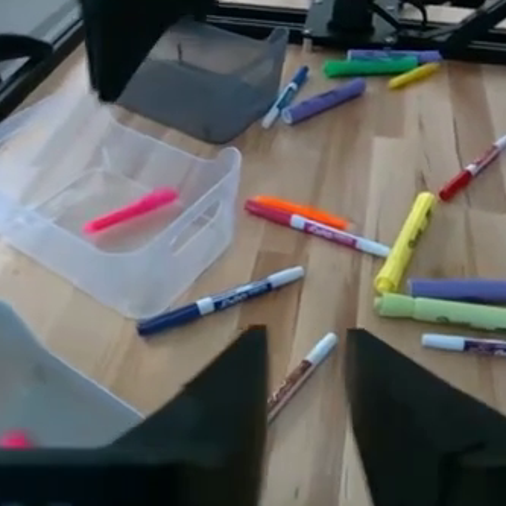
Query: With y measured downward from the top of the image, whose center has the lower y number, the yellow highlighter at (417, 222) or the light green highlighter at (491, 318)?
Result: the yellow highlighter
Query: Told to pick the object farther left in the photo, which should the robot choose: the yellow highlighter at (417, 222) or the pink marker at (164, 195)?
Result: the pink marker
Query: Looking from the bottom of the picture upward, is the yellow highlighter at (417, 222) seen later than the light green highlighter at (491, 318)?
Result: yes
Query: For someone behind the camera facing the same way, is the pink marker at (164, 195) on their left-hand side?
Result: yes
